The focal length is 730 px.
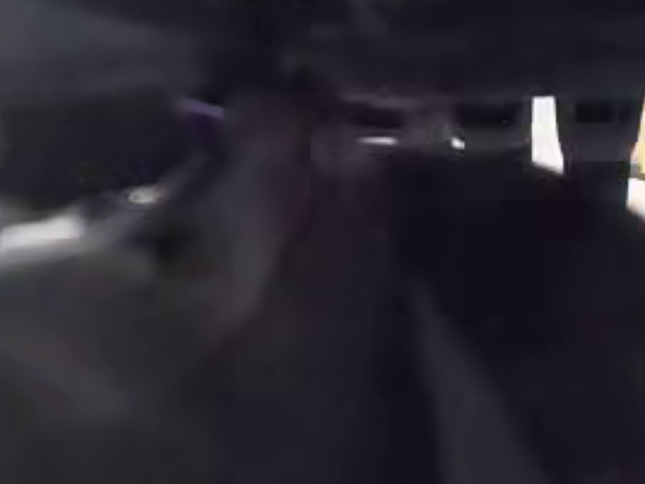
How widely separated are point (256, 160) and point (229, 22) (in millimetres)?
13

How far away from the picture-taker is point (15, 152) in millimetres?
81

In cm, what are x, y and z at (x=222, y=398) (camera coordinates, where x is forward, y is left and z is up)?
(7.1, 0.9, -1.4)

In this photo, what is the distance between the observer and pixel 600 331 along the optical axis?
0.080 meters

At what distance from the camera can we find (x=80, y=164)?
0.081 meters

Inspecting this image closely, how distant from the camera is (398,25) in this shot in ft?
0.231

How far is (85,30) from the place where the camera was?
0.075 meters

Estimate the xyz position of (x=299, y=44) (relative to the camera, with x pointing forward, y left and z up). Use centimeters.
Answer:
(7.3, 0.2, 1.9)

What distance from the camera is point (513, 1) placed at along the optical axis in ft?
0.218

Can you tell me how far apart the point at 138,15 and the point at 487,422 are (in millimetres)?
53

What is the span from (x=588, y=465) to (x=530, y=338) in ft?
0.049

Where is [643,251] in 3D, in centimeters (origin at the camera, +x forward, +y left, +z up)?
(8.5, -4.0, -0.1)

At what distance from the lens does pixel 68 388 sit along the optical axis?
7.0 cm

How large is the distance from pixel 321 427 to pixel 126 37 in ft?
0.138

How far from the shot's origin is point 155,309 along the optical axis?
0.069 meters

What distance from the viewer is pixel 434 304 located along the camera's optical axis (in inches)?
3.27
